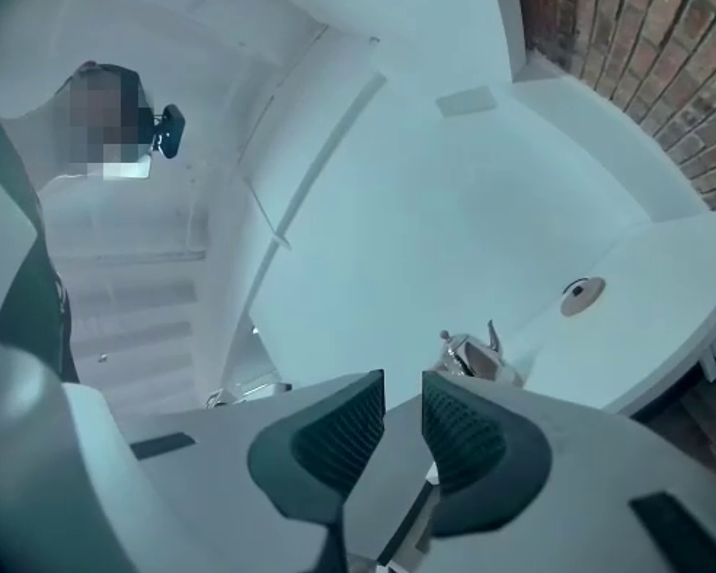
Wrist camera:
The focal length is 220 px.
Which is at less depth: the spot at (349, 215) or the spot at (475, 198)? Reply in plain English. The spot at (475, 198).
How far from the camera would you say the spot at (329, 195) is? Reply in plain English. It's 124.4 centimetres away.
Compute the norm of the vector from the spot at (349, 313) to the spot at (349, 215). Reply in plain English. Roughly 54.6 centimetres in a straight line.
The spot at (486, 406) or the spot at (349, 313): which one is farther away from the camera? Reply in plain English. The spot at (349, 313) is the farther one.
